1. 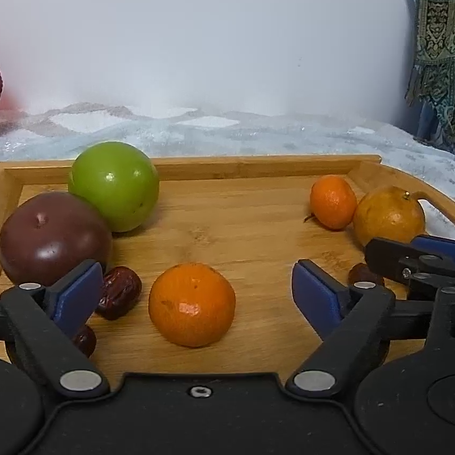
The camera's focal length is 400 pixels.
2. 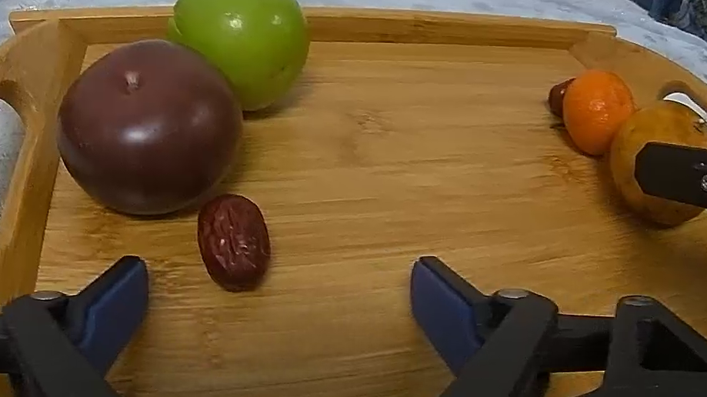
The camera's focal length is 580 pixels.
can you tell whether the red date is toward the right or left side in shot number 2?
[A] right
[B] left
[B]

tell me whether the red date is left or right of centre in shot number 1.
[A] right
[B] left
[B]

